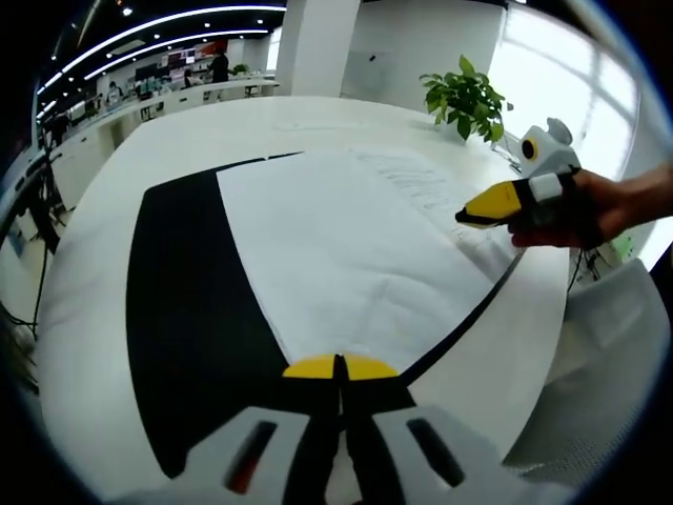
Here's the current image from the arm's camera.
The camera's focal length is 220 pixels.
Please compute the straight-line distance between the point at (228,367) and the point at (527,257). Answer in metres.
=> 0.376
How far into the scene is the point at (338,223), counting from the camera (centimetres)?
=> 20.5
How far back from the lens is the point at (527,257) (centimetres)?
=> 24.1
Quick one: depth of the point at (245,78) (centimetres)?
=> 342.1
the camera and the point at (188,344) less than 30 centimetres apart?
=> Yes.
